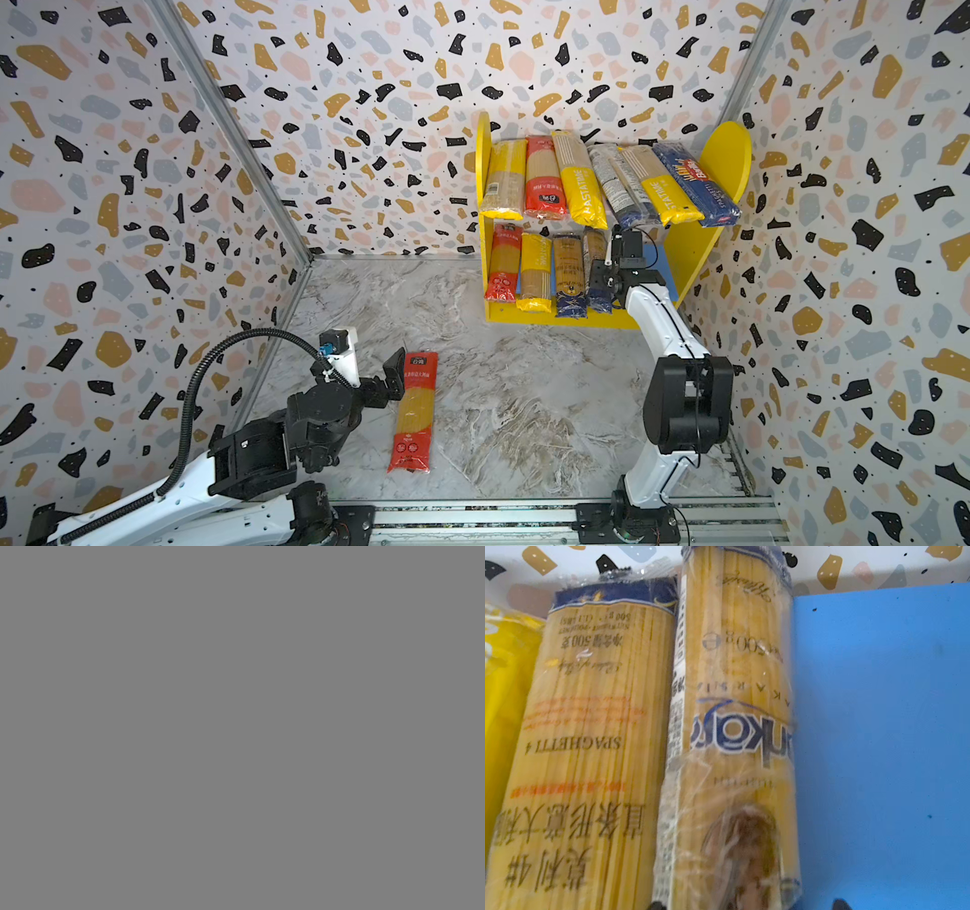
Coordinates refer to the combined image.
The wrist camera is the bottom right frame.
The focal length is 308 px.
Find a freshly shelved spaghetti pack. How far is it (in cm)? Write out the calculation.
Pixel: (732, 683)
Endpoints: (666, 763), (792, 759)
Apparent span = √((792 - 666)² + (763 - 759)²) = 126 px
Actual span ≈ 5.8 cm
Depth = focal length × actual span / apparent span = 308 × 5.8 / 126 = 14.2 cm
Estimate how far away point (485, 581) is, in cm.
30.6
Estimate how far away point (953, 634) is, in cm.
18.6
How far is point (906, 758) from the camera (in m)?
0.16
